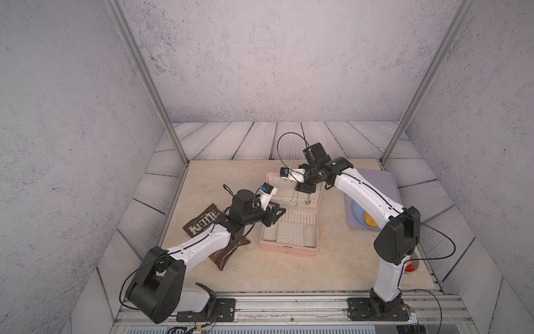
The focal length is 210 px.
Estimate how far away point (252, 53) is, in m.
0.842
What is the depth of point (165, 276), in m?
0.424
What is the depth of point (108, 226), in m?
0.690
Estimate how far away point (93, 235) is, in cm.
63.3
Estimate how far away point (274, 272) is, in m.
0.836
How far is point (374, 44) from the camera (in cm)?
81.8
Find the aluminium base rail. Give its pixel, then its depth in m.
(252, 310), 0.757 m
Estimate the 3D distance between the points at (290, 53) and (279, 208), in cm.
61.7
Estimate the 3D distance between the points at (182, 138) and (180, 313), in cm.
82.4
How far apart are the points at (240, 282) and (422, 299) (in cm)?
68.5
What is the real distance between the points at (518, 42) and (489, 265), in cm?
64.9
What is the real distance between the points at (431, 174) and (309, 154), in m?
0.604
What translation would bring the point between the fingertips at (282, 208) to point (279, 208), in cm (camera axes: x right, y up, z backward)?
-1.5, 0.7, 5.4
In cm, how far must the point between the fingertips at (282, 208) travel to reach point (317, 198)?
17.2
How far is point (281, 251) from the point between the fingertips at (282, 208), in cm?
19.7
